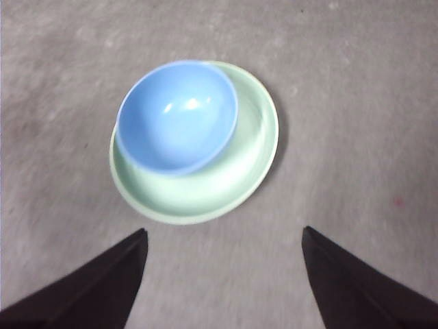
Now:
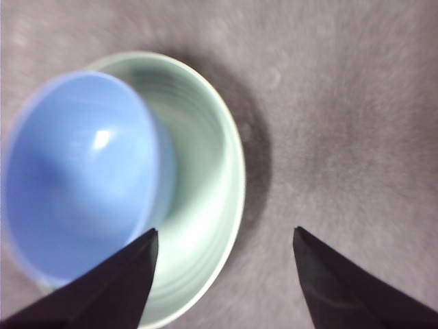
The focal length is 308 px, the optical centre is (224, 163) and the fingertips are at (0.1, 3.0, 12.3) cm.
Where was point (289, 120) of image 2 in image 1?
[300, 114]
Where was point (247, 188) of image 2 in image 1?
[276, 150]
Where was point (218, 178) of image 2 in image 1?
[254, 142]
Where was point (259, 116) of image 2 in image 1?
[283, 110]
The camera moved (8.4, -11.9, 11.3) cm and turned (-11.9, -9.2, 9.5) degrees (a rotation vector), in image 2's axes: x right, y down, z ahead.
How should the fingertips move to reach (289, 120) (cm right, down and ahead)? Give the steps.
Match in image 1: (300, 114)
Lens distortion: small
Corrected for the turn = (300, 114) rotated by (11.9, 9.2, -9.5) degrees = (346, 22)
Shift in y = 22 - 120 = -98 px
Pixels from centre = 22 - 163 = -141 px
Depth = (focal length × move down - pixels from centre × move ahead) / shift = (308 × (-11.9) - (-141) × 11.3) / (-98) = (-3665.2 - (-1593.3)) / (-98) = -2071.9 / (-98) = 21.1 cm
Right of the camera = (x - centre x) × depth / focal length = (289 - 224) × 21.1 / 308 = 4.5 cm
Down from the camera = (y - centre y) × depth / focal length = (120 - 163) × 21.1 / 308 = -2.9 cm
From the fingertips = (right, down, depth) - fingertips = (4.5, -2.9, 21.1) - (0.1, 3.0, 12.3) = (4.4, -5.9, 8.8) cm
Between the fingers? no
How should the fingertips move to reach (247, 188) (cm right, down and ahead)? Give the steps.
Match in image 1: (276, 150)
Lens distortion: small
Corrected for the turn = (276, 150) rotated by (11.9, 9.2, -9.5) degrees = (323, 69)
Shift in y = 69 - 188 = -119 px
Pixels from centre = 69 - 163 = -94 px
Depth = (focal length × move down - pixels from centre × move ahead) / shift = (308 × (-11.9) - (-94) × 11.3) / (-119) = (-3665.2 - (-1062.2)) / (-119) = -2603 / (-119) = 21.9 cm
Right of the camera = (x - centre x) × depth / focal length = (247 - 224) × 21.9 / 308 = 1.6 cm
Down from the camera = (y - centre y) × depth / focal length = (188 - 163) × 21.9 / 308 = 1.8 cm
From the fingertips = (right, down, depth) - fingertips = (1.6, 1.8, 21.9) - (0.1, 3.0, 12.3) = (1.5, -1.2, 9.6) cm
Between the fingers? no
